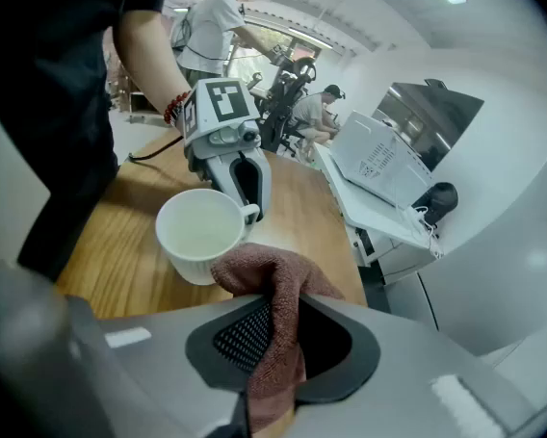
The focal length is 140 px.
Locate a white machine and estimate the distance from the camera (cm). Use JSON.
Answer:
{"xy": [384, 161], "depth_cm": 44.1}

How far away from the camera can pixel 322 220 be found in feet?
1.218

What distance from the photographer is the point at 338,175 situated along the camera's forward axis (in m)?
0.557

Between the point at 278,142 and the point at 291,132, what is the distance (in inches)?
50.24

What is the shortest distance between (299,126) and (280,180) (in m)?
2.156

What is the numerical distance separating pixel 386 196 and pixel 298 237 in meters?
0.557

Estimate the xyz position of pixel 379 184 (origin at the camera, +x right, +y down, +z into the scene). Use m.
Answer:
(0.450, -0.151, 0.519)

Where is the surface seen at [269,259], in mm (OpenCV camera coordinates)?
(-3, 29, 101)

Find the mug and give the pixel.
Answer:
(200, 232)

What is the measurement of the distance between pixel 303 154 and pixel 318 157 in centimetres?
178.4

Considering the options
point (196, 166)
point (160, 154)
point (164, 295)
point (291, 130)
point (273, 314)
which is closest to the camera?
point (273, 314)

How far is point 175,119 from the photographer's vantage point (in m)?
0.186

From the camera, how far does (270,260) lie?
0.100 metres

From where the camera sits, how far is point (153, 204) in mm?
229

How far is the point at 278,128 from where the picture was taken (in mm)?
1052

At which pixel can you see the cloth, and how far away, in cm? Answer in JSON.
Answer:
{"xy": [275, 304], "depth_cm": 8.8}

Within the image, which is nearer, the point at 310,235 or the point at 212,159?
the point at 212,159

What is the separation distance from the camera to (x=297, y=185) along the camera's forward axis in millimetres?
433

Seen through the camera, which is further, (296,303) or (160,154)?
(160,154)

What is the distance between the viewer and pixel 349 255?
0.328m
